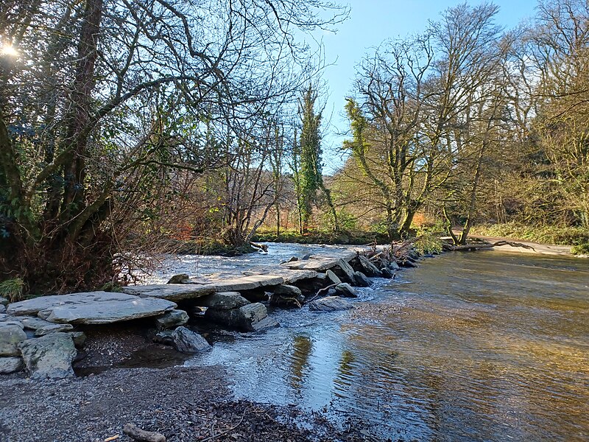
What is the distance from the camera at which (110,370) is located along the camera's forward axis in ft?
11.9

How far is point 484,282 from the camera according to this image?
987 centimetres

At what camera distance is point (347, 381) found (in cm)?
370

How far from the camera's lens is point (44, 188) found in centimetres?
520

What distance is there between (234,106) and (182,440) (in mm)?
3988

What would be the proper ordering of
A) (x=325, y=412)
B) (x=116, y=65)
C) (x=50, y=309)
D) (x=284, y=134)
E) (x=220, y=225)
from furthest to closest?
(x=220, y=225) > (x=284, y=134) > (x=116, y=65) > (x=50, y=309) > (x=325, y=412)

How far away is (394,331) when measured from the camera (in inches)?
215

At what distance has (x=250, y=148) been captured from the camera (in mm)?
5508

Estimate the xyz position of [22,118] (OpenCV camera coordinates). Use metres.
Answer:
(-3.34, -1.25, 4.62)

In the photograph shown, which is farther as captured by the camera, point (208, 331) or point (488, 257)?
point (488, 257)

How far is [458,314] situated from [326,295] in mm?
2608

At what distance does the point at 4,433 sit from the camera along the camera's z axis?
2369 millimetres

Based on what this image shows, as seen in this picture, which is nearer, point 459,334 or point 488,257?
point 459,334

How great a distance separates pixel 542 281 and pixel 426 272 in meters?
2.98

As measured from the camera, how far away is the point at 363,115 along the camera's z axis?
19625 millimetres

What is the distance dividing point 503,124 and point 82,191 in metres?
19.9

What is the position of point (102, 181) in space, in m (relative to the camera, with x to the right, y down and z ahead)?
(-2.89, -0.59, 5.67)

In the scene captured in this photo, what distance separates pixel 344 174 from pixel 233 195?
22.5 feet

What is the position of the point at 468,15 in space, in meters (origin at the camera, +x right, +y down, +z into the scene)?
(7.54, -8.91, 16.31)

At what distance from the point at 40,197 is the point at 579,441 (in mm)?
6573

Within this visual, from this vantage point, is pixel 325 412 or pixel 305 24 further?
pixel 305 24

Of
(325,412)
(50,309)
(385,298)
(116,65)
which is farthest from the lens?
(385,298)

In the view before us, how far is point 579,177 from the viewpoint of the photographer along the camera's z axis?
17391mm
